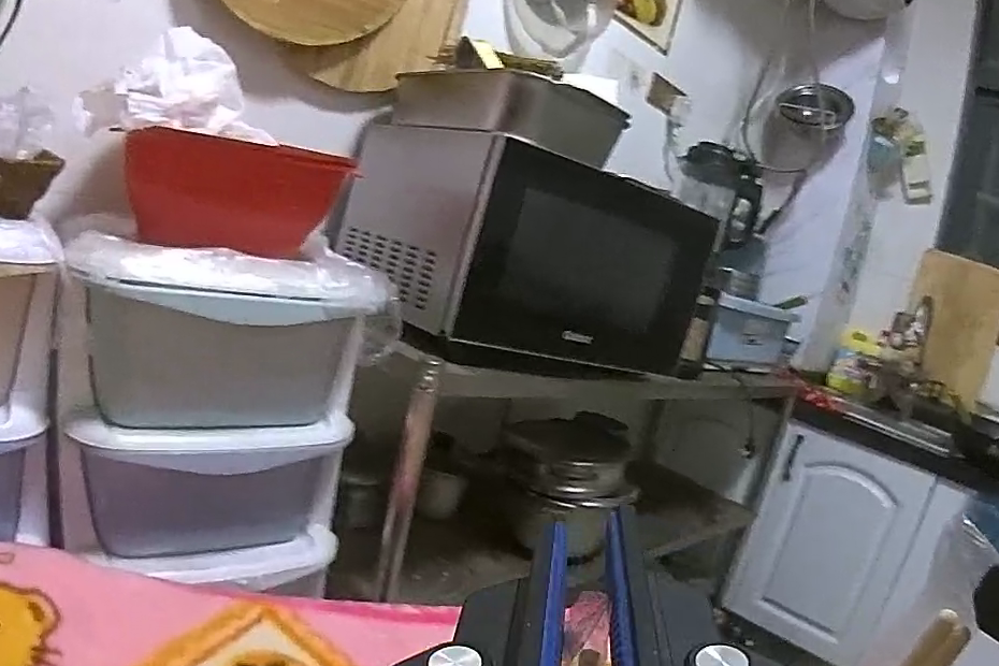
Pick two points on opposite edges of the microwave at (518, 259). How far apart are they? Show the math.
True span ≈ 26.6 cm
Edge pixels: (489, 355), (552, 153)
Span in pixels = √((552 − 489)² + (355 − 153)²) = 212 px
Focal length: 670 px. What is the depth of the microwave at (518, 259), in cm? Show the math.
Distance = focal length × true span / span in pixels = 670 × 26.6 / 212 = 84.1 cm
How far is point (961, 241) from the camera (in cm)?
203.5
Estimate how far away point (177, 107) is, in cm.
54.3
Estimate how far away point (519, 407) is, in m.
1.442
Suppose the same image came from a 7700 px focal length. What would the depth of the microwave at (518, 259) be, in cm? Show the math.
Distance = focal length × true span / span in pixels = 7700 × 26.6 / 212 = 966.1 cm
